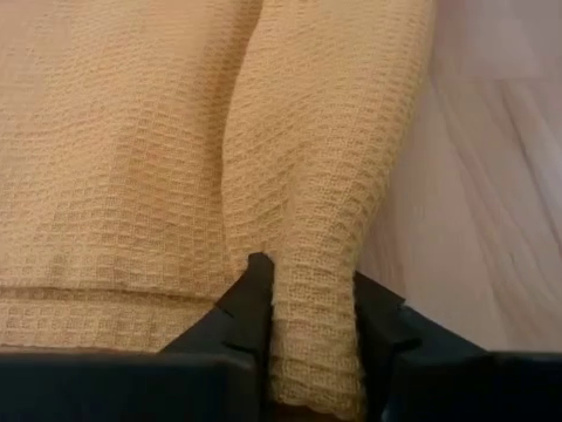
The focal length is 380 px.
<question>How far would I have to move to get from the spot at (1,317) to the fabric at (317,236) in a straight line? No need to be exact. Tell me briefly.</question>
<answer>Estimated: 84 millimeters.</answer>
<question>The spot at (451,122) is how far from the spot at (533,21)? No need to be exact. Answer in a sentence.</question>
<answer>The distance is about 67 millimeters.</answer>
<question>Quick check: how far is the spot at (353,220) from the spot at (294,365)? No need to be exact. Answer in a sentence.</question>
<answer>They're about 35 millimeters apart.</answer>
<question>So how far away from us is the spot at (353,220) in this picture? No need to be exact. Tell me briefly.</question>
<answer>91 millimeters from the camera.</answer>
<question>Is it the fabric at (317,236) or the spot at (451,122) that's closer to the camera? Answer in a sentence.</question>
<answer>The fabric at (317,236) is closer to the camera.</answer>
